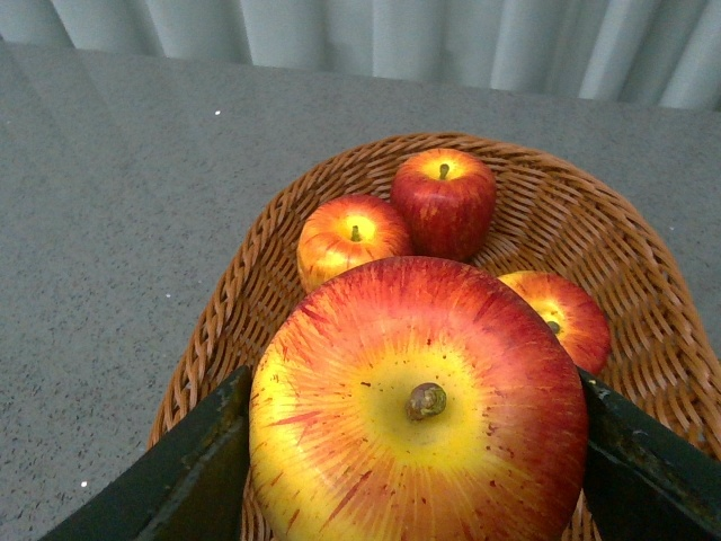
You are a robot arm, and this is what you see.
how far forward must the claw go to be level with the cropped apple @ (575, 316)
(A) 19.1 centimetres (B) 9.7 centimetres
B
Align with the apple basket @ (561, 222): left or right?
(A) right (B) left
A
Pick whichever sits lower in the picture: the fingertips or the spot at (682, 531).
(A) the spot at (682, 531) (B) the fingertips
A
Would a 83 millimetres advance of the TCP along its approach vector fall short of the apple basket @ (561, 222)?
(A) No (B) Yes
B
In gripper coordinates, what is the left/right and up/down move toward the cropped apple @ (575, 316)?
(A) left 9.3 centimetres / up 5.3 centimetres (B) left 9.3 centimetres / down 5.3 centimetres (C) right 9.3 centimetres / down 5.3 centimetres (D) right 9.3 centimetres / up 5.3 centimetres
C
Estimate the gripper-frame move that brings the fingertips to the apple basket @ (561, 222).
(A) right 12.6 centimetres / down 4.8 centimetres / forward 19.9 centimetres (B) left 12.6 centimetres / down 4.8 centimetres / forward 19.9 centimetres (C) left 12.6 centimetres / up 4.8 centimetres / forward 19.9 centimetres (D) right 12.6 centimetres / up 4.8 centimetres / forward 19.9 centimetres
A
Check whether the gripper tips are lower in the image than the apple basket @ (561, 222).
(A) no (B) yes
B
